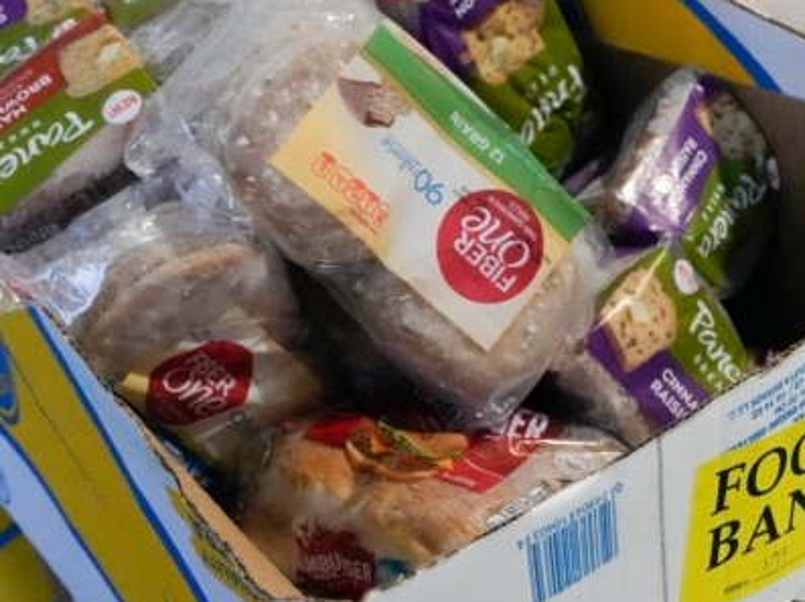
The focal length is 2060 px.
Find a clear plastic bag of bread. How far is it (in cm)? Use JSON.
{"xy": [386, 185], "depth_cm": 105.6}
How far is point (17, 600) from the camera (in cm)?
139.5
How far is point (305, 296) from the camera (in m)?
1.133
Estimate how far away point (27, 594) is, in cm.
139.5
